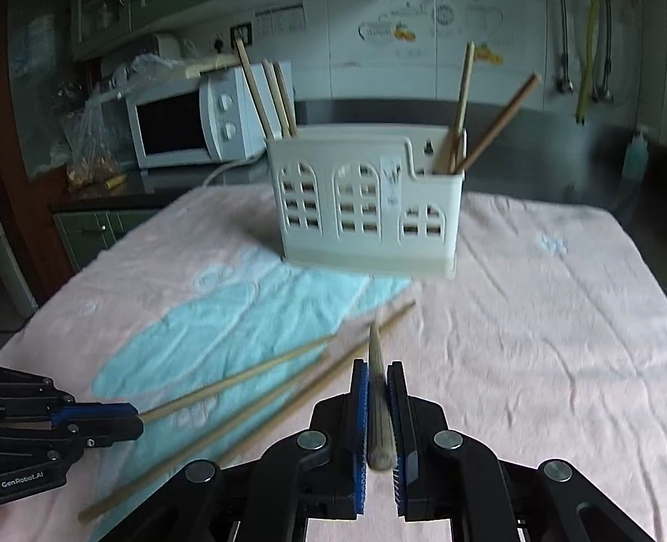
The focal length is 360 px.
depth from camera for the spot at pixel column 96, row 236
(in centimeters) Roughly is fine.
approximately 95 cm
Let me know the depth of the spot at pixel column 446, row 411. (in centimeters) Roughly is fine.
approximately 22 cm
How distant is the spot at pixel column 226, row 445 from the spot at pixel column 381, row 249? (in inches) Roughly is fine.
approximately 9 in
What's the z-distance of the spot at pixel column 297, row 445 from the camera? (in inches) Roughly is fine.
approximately 3 in
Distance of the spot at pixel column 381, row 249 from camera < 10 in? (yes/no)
no
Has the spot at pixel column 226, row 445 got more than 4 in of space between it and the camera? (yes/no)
yes
